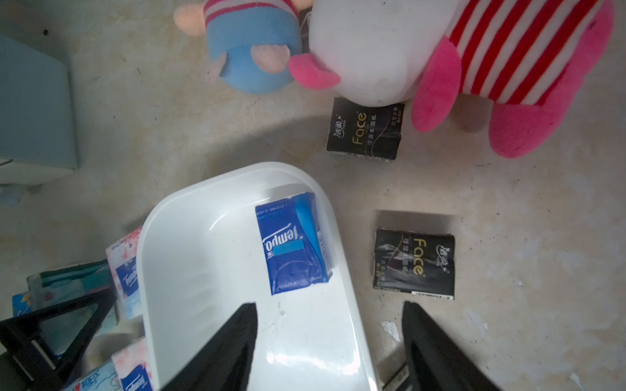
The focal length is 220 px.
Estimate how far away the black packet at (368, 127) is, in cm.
18.6
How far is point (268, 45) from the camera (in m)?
0.168
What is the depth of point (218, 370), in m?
0.065
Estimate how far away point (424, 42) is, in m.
0.138
